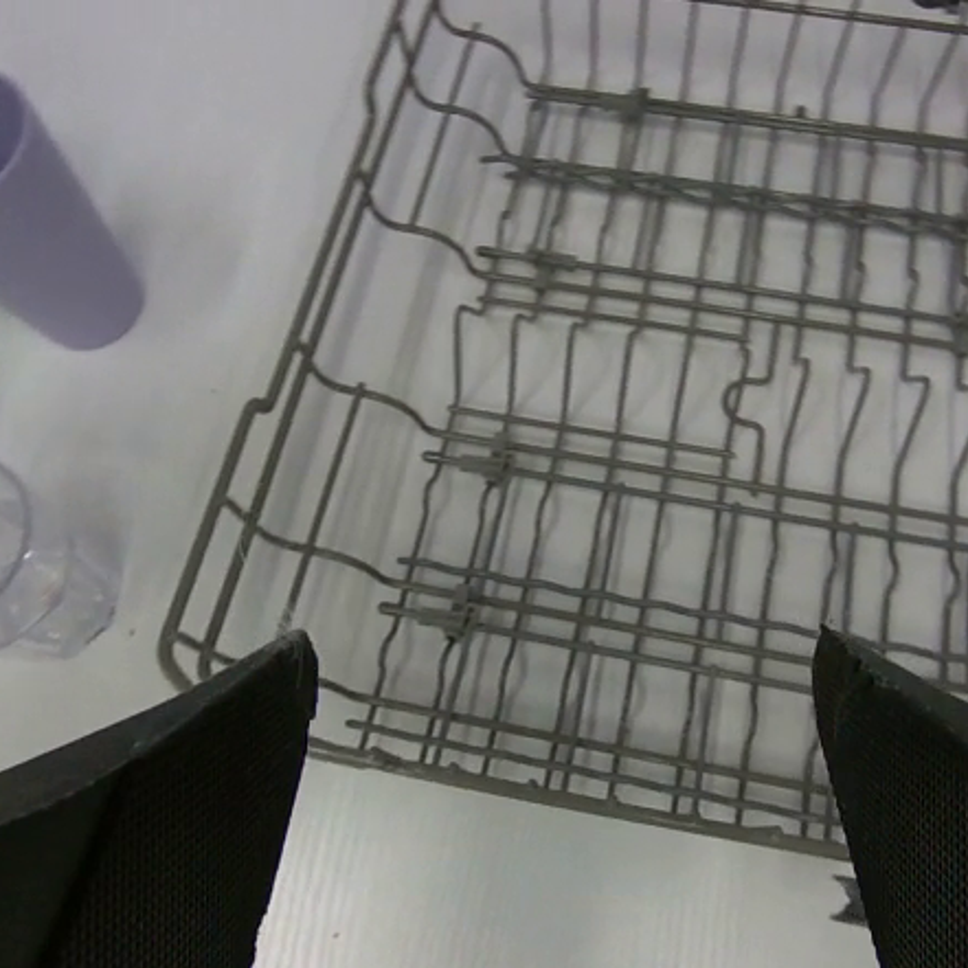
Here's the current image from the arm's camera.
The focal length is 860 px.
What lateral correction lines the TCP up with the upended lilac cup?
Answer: Roughly 23.9 centimeters to the left.
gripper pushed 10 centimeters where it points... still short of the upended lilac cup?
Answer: Yes.
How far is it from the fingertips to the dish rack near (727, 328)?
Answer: I estimate 35.8 centimeters.
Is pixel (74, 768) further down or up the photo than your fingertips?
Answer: In the photo, pixel (74, 768) appears further down.
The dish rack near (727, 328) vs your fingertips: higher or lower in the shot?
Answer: In the shot, the dish rack near (727, 328) appears higher than the fingertips.
